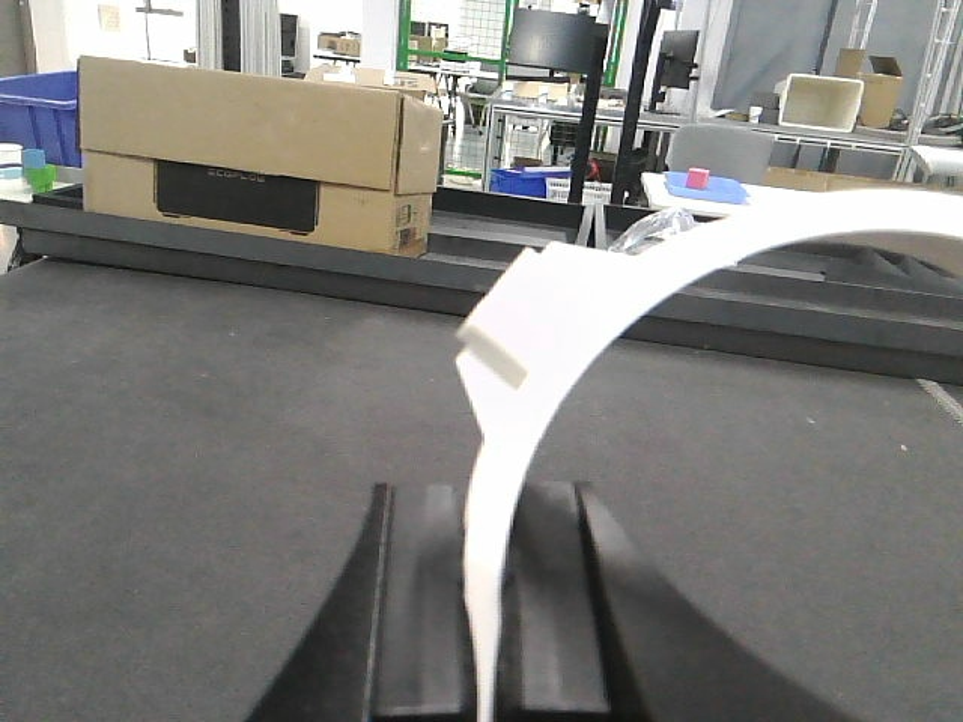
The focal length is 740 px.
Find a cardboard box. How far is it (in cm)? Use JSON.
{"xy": [212, 149], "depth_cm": 103.0}
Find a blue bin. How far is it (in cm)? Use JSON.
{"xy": [38, 104], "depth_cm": 161.8}
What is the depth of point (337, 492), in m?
0.619
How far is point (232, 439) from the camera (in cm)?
68.0
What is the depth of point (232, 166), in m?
1.035
